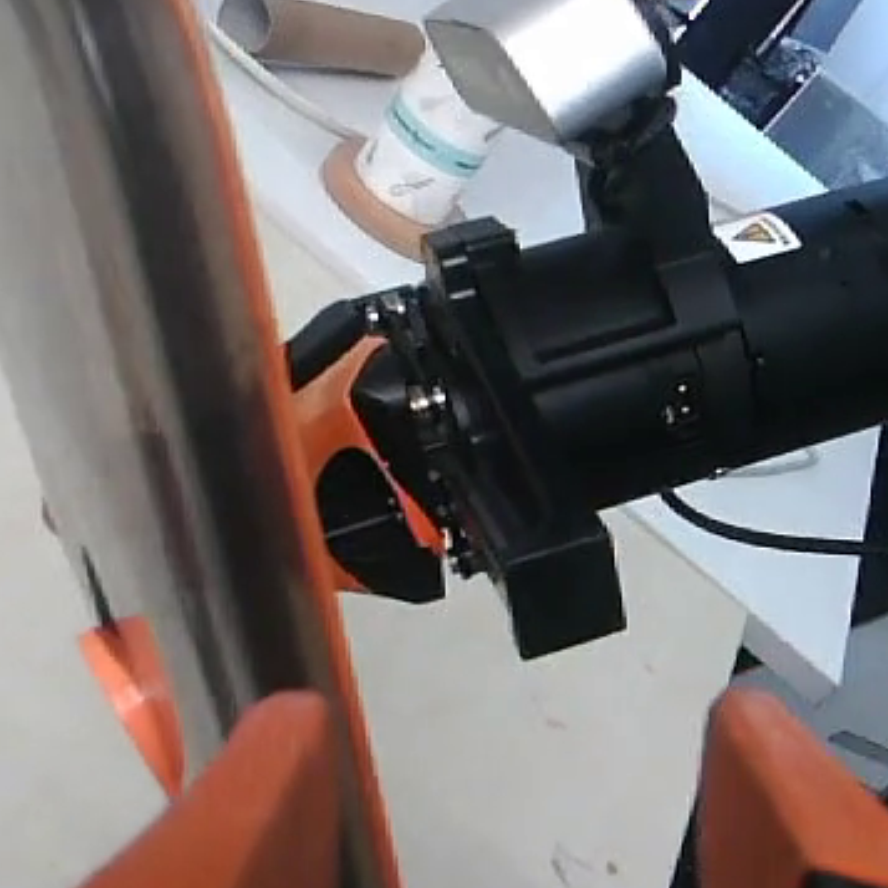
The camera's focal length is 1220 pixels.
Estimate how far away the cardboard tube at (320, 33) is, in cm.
104.3
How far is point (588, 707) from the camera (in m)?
0.68
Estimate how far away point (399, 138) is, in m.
0.95
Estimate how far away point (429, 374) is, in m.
0.25
